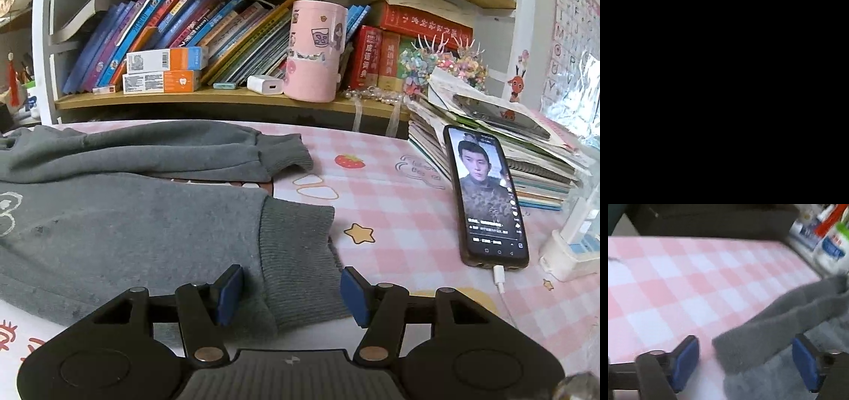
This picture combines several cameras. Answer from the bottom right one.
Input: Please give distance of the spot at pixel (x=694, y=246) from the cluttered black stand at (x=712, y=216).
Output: I get 6.6 cm.
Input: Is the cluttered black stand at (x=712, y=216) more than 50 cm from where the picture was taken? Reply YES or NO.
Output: NO.
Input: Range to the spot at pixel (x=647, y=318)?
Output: 17.3 cm, roughly.
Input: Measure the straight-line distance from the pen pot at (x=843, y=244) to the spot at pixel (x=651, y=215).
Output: I get 38.3 cm.
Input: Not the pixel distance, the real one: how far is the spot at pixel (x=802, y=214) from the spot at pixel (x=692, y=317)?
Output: The distance is about 51.4 cm.
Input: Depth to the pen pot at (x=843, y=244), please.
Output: Roughly 48.7 cm.
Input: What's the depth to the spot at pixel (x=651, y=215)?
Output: Around 27.1 cm.
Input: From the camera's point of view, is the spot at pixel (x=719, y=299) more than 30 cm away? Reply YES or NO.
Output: NO.
